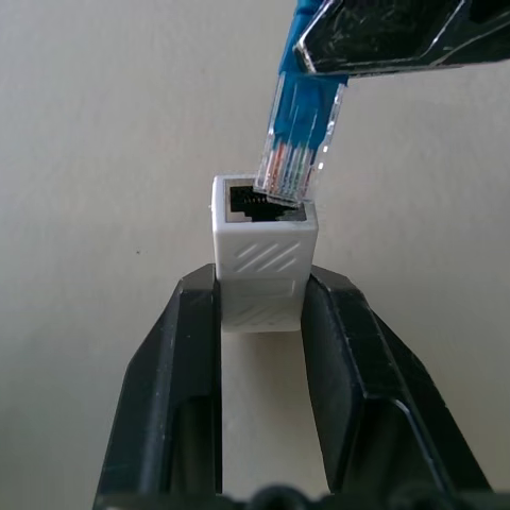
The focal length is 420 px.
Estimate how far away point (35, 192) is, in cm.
13.0
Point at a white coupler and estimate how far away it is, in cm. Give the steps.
Position in the image: (261, 260)
Edges: (215, 253), (312, 253)
Apparent size = 312 - 215 = 97 px
True size: about 2.0 cm
Distance from the camera = focal length * true size / apparent size = 420 * 2.0 / 97 = 8.7 cm
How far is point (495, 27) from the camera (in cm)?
6.2
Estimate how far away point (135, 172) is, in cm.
13.2
